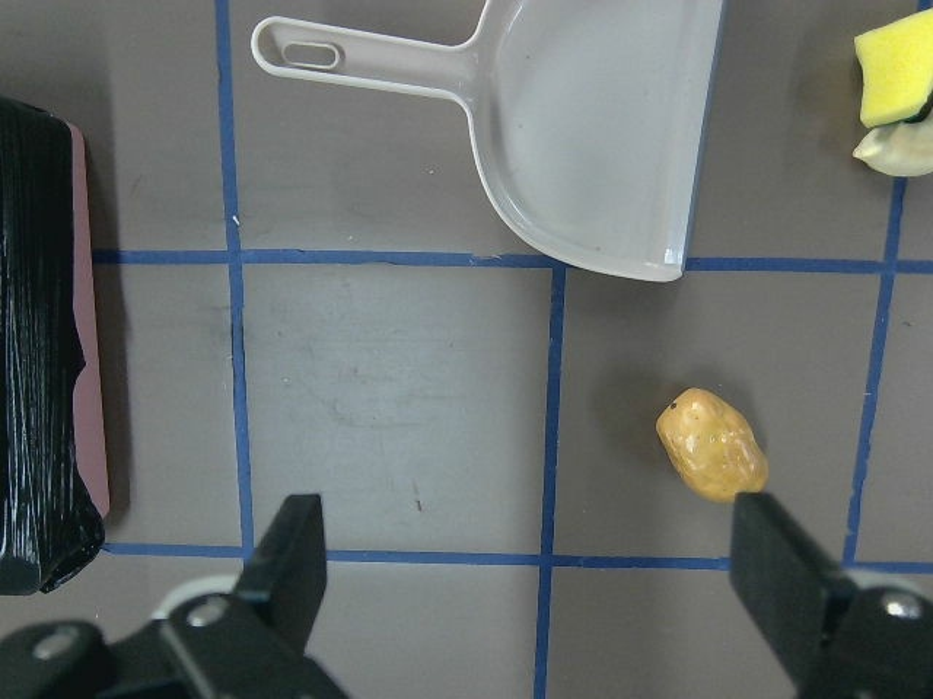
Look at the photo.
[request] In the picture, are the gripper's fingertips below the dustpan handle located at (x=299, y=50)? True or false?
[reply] True.
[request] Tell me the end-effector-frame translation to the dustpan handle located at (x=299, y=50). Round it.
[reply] 0.13 m left, 0.16 m up and 0.29 m forward.
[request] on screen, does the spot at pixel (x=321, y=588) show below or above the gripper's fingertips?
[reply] Below.
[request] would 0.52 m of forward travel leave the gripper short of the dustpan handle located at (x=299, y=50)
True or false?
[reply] False.
